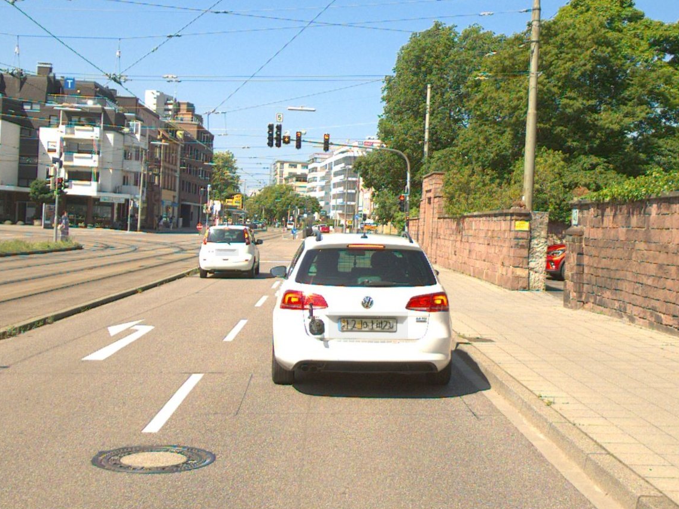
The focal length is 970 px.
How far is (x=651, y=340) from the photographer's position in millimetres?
12813

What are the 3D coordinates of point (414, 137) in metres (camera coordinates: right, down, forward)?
(4.47, -6.64, 57.26)

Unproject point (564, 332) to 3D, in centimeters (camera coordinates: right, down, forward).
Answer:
(318, 105, 1362)

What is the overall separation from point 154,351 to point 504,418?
210 inches

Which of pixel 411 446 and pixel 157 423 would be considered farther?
pixel 157 423

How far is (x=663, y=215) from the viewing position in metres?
14.6

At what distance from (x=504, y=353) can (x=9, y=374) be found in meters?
5.40

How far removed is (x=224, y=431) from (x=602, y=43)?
143ft

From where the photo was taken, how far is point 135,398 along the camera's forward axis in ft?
28.7

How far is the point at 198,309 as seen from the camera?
18.3m

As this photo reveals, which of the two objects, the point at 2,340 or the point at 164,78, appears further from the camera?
the point at 164,78

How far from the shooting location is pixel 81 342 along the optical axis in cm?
1286

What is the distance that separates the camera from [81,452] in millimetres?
6607

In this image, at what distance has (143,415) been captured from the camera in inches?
314

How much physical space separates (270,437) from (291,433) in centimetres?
17

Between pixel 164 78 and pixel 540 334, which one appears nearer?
pixel 540 334

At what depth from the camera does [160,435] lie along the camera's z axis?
720 cm

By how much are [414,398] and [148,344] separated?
5.00 metres

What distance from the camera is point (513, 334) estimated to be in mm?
13334

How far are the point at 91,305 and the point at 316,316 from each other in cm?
1091

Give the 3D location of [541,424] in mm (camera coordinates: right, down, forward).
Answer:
(1604, 1281, 7671)

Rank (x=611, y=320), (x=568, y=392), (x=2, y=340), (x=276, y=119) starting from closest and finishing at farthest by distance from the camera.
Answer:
1. (x=568, y=392)
2. (x=2, y=340)
3. (x=611, y=320)
4. (x=276, y=119)

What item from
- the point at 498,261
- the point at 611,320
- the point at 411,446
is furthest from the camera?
the point at 498,261
